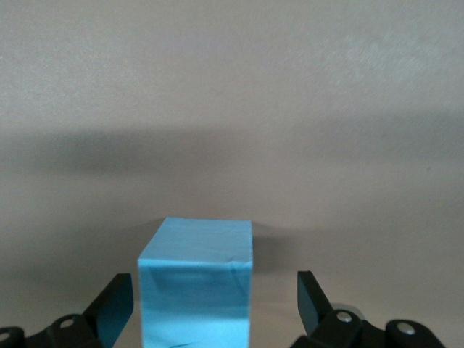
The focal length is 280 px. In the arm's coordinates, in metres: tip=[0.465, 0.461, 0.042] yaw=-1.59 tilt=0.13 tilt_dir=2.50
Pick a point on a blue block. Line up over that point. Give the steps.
Blue block: pixel (196, 286)
Where the gripper would land: (215, 277)
Gap right in the picture ≈ -0.006 m
Gap up in the picture ≈ 0.008 m, ignoring height (the point only appears below the landing spot because of the viewpoint)
Picture right, in the arm's axes = (cos(yaw), sin(yaw)) = (cos(-1.59), sin(-1.59)) = (-0.019, -1.000)
Picture up, in the arm's axes = (-sin(yaw), cos(yaw)) = (1.000, -0.019)
Move = gap right × picture right + gap up × picture up = -0.006 × (-0.019, -1.000) + 0.008 × (1.000, -0.019) = (0.008, 0.006) m
New position = tip + move = (0.465, 0.461) + (0.008, 0.006) = (0.473, 0.467) m
Length of the move = √(0.008² + 0.006²) = 0.010 m
Lined up already (within 0.02 m)? 0.010 < 0.02, so yes
